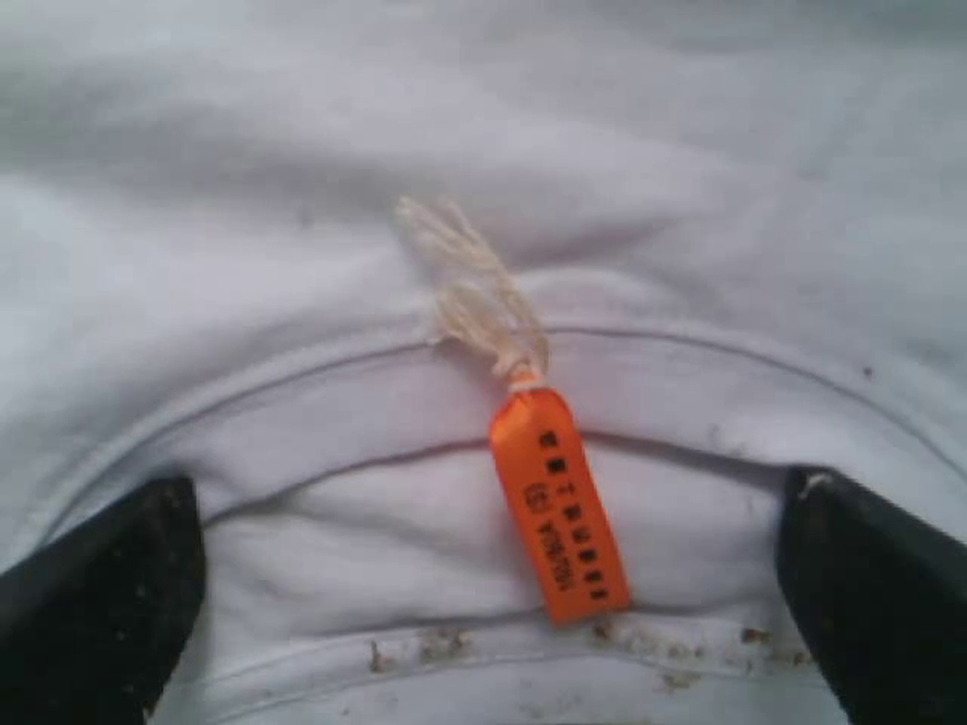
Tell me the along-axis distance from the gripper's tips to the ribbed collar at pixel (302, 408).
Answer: Roughly 0.6 cm.
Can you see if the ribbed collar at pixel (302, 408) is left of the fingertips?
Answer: Yes.
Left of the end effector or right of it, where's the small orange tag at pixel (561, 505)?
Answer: Right.
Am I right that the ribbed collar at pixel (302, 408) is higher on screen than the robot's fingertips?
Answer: Yes.
